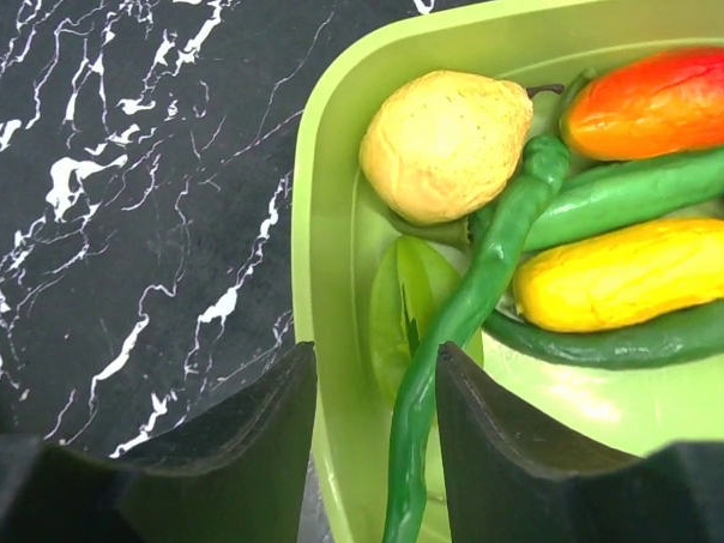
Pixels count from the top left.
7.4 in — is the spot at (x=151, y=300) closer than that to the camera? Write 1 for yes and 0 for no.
0
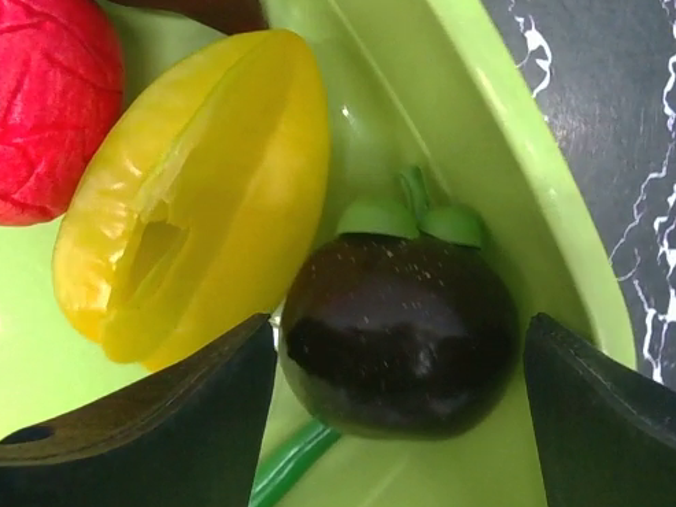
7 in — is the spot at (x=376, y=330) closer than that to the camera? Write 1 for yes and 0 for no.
1
